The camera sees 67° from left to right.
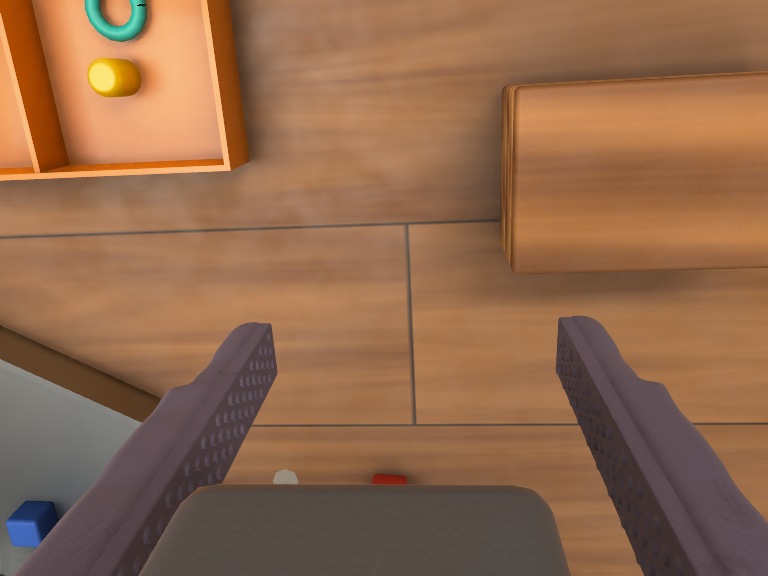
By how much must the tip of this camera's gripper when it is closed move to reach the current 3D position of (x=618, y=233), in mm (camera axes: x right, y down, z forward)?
(105, -43, 113)

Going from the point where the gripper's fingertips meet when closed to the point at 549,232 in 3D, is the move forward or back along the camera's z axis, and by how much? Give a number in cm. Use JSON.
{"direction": "forward", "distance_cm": 11.6}

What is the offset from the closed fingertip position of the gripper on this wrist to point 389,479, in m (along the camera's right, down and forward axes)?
(-0.005, 0.116, 0.235)

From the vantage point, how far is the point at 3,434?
41.9cm

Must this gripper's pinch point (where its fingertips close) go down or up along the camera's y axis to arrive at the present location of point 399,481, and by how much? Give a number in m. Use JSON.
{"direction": "down", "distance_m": 0.117}

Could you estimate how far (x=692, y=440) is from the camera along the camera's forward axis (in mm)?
104

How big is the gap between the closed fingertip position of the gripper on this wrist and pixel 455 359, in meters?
0.214

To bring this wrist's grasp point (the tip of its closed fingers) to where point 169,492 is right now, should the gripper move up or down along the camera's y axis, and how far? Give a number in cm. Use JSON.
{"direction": "down", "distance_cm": 1.9}

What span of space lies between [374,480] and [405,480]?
0.85 inches

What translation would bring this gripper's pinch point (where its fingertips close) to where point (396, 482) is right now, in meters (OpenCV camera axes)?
(0.000, 0.117, 0.233)

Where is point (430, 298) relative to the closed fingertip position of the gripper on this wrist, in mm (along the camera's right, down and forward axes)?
(21, -10, 196)

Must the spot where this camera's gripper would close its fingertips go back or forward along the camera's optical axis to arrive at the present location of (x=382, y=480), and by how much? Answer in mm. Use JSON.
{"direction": "forward", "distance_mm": 234}

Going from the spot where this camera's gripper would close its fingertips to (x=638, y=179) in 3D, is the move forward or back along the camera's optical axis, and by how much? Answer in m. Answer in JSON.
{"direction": "forward", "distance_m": 0.104}

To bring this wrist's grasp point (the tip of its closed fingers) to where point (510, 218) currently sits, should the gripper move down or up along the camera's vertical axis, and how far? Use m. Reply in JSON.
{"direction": "up", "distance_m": 0.052}

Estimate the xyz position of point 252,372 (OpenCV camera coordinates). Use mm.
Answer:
(-34, 22, 150)

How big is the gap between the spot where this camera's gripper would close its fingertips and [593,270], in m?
0.156

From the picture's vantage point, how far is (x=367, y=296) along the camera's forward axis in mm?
366

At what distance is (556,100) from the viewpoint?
0.263 meters
